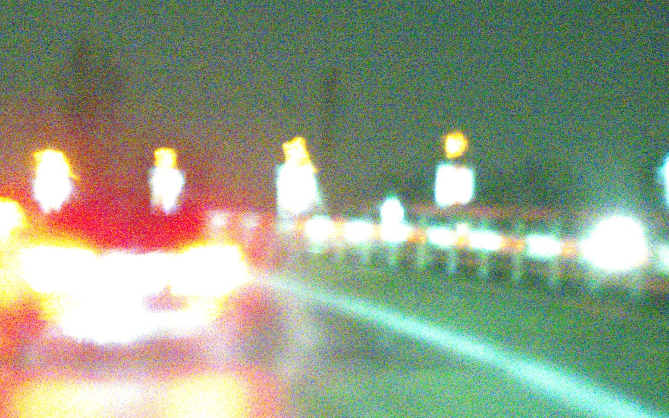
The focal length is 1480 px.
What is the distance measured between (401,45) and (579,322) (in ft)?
34.0

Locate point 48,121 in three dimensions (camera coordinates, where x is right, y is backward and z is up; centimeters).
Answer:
(-895, -4631, 271)

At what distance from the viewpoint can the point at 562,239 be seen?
20.4m

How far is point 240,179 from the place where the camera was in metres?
39.7

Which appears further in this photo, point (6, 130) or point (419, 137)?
point (6, 130)

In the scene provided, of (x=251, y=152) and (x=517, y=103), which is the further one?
(x=251, y=152)

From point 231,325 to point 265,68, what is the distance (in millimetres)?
21102

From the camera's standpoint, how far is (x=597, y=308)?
684 inches

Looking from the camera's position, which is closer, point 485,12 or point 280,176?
point 485,12

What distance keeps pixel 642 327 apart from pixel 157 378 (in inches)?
233

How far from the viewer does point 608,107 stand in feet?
57.5

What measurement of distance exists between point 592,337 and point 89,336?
535 cm

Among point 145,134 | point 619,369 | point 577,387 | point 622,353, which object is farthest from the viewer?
point 145,134

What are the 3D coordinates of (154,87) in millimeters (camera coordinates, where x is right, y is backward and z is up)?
(-4775, -39301, 3209)

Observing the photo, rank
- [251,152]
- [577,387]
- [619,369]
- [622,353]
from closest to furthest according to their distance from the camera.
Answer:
[577,387], [619,369], [622,353], [251,152]

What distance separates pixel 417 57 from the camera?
25.0m

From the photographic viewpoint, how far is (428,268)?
2518 cm

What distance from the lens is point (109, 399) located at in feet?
34.0

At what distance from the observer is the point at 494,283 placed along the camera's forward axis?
852 inches

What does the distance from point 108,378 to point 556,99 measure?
1475 cm

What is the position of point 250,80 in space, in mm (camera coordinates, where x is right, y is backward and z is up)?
(-1837, -32541, 2810)

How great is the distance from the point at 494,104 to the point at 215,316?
13.9 meters

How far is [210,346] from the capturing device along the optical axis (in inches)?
463
